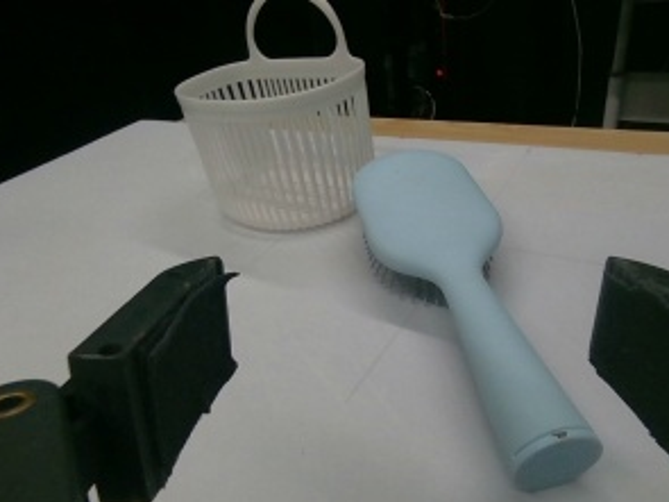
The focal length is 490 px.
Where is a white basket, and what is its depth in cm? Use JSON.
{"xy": [277, 110], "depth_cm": 28.6}
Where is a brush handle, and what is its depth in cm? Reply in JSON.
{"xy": [549, 448], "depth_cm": 15.3}
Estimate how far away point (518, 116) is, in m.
1.683
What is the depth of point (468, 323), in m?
0.200
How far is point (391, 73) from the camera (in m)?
1.749
